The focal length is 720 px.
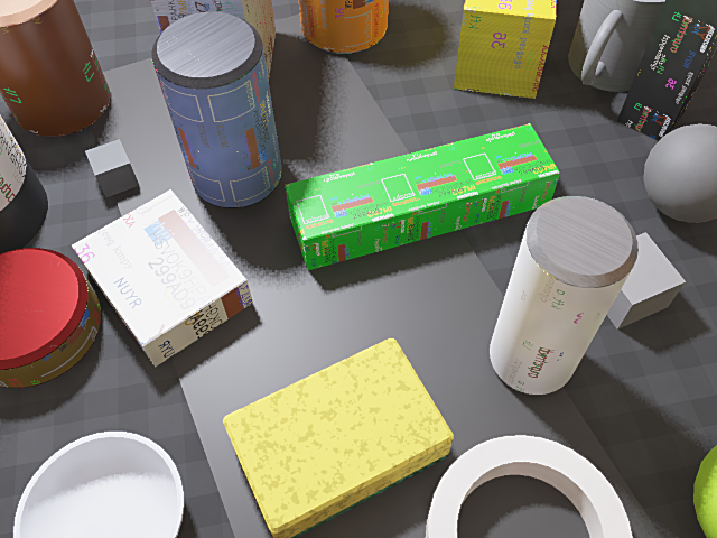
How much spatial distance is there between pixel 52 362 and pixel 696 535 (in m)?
0.382

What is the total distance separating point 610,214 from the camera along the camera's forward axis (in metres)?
0.346

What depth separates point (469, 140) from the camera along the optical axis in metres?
0.502

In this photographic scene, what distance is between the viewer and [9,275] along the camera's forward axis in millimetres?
452

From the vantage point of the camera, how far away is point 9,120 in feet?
1.873

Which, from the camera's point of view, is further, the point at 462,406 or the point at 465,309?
the point at 465,309

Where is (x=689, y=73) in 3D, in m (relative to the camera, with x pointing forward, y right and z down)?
(0.494, 0.228, -0.135)

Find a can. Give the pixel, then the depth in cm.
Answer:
(22,317), 43.6 cm

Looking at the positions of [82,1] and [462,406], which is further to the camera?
[82,1]

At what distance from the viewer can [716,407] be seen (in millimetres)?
435

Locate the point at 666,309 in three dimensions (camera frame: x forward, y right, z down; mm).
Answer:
(472, 202, 27)

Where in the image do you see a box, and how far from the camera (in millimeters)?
(420,195), 476 millimeters

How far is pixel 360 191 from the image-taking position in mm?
479

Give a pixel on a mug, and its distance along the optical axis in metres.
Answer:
(622, 45), 0.542 metres

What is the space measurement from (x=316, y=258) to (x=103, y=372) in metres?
0.151

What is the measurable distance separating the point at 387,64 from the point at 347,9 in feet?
0.192

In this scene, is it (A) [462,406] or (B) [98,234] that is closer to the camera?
(A) [462,406]

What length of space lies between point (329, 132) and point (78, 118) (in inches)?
7.41

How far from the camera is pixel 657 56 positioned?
0.501 meters

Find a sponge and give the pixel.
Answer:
[337,438]

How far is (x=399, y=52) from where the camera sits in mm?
608
